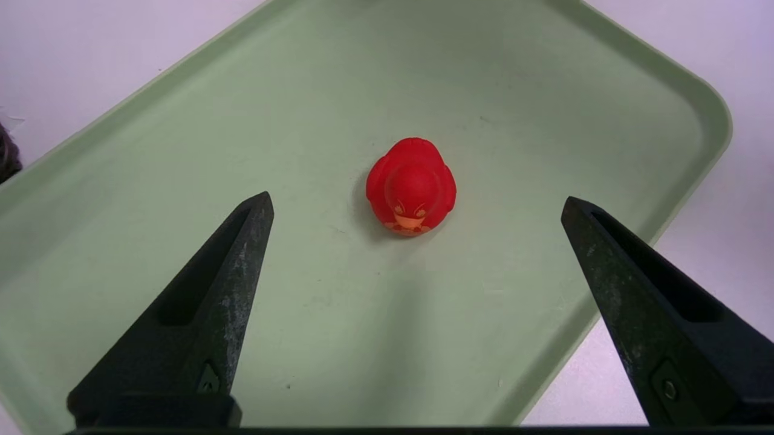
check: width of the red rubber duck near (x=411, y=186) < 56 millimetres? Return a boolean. true
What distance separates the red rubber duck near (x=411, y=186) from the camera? approximately 17 centimetres
